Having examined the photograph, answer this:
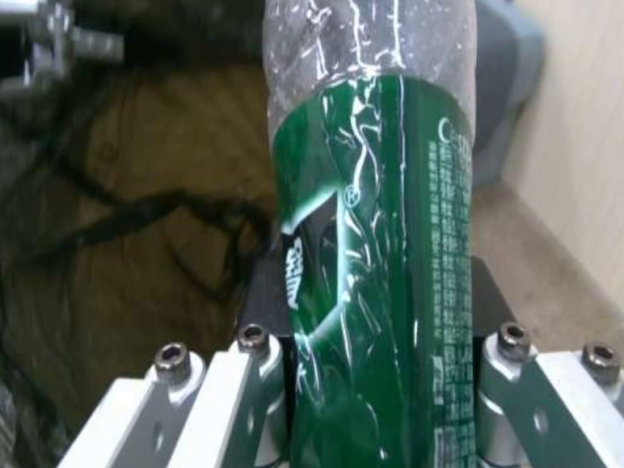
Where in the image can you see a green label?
(376, 289)

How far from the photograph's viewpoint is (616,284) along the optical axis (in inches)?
28.24

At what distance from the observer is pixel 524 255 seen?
773 mm

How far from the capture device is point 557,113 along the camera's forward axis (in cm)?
77.0

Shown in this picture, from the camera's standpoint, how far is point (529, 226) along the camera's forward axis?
81.9 centimetres

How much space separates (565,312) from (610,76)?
0.315 m

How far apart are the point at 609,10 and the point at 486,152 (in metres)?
0.267

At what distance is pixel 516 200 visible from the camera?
0.869m

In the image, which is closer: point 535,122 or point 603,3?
point 603,3

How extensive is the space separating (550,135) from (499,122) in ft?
0.397

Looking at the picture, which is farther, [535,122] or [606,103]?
[535,122]

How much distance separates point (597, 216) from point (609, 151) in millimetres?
98

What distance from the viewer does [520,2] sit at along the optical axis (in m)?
0.789

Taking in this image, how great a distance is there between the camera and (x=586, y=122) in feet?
2.343

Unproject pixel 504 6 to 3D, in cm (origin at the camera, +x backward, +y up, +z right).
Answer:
(-72.8, 31.8, 36.0)

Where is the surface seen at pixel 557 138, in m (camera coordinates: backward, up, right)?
(-0.782, 0.145, 0.499)

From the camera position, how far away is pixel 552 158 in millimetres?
804
